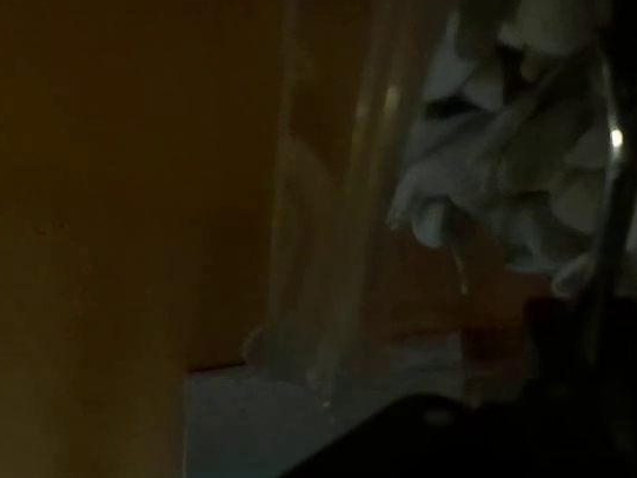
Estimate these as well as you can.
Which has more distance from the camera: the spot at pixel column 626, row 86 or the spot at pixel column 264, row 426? The spot at pixel column 264, row 426
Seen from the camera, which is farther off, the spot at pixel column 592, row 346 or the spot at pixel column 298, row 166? The spot at pixel column 298, row 166
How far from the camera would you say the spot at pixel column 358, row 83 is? Around 18.1 centimeters
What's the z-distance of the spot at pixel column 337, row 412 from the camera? Around 31.4 centimeters
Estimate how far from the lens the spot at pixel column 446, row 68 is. Around 13.7 centimeters
